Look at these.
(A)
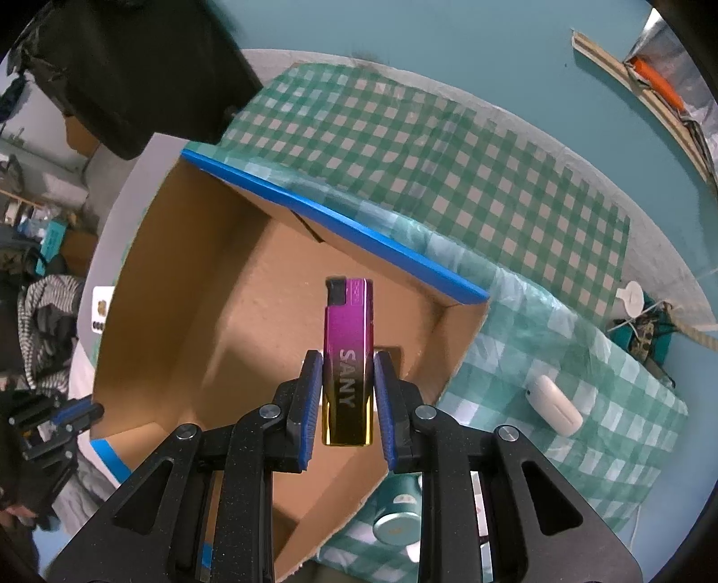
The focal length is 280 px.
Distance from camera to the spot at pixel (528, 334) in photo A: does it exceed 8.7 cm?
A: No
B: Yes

B

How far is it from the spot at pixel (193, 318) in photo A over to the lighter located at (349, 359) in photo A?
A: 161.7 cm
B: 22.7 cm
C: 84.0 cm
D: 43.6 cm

B

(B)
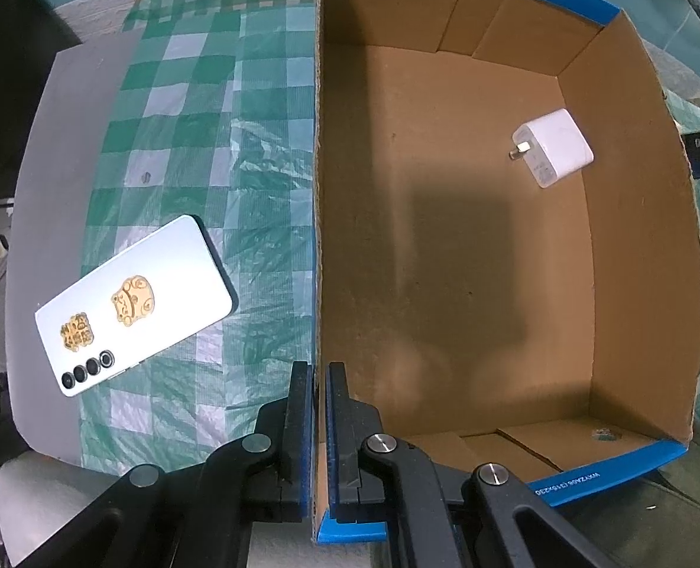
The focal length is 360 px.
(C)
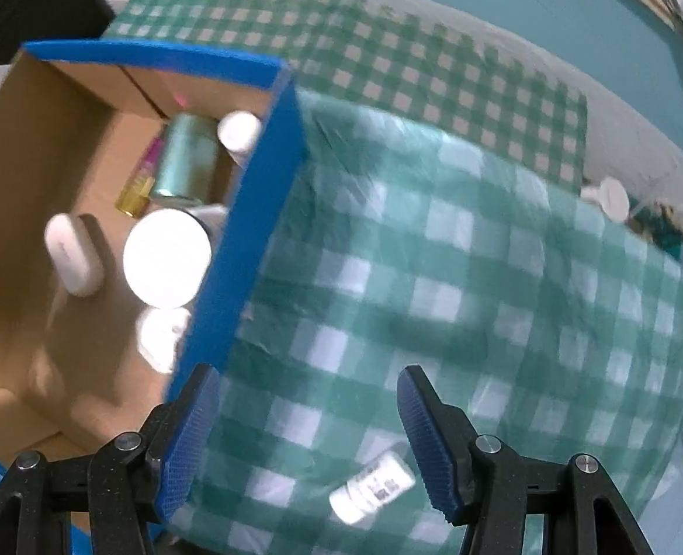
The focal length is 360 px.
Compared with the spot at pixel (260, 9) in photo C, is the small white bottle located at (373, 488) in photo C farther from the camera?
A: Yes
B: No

B

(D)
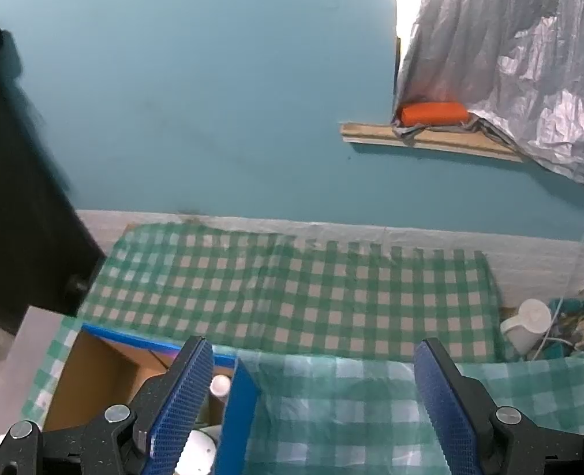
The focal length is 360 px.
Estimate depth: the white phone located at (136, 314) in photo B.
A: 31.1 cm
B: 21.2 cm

B

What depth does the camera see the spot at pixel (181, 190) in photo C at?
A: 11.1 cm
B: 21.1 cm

B

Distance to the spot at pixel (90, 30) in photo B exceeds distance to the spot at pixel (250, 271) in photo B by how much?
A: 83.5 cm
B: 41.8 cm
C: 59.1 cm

B

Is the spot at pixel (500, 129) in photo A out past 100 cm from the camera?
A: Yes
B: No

B

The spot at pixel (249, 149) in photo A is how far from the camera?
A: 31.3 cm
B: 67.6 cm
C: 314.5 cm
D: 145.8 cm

B

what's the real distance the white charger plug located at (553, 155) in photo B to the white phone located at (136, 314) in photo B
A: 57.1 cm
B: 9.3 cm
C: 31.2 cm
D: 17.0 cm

C

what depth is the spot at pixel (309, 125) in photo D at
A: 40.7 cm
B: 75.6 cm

B

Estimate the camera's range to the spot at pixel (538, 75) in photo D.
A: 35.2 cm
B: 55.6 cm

B

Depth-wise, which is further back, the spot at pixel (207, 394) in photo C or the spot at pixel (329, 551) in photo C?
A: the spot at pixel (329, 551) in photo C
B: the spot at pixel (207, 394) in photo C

A

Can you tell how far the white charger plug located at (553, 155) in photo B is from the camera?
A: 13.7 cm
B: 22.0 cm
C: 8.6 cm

B

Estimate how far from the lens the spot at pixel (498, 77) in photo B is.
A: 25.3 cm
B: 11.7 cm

A

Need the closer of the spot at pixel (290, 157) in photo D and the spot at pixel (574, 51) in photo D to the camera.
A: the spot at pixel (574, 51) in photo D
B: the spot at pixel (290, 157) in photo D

A

